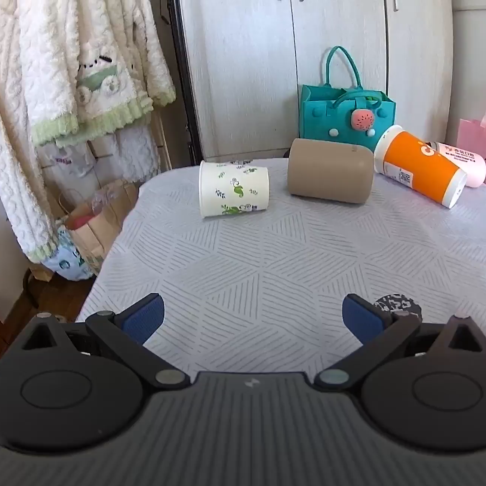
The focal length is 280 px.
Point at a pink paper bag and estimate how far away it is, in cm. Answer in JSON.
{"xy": [478, 142], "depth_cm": 70.4}
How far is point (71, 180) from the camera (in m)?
1.087
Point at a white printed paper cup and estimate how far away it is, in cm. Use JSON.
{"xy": [231, 188], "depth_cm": 31.7}
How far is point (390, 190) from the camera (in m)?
0.369
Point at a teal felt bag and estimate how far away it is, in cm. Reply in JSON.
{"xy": [326, 110], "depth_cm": 72.0}
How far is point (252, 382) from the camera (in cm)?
5.7
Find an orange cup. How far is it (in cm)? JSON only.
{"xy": [403, 157], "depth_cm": 34.8}
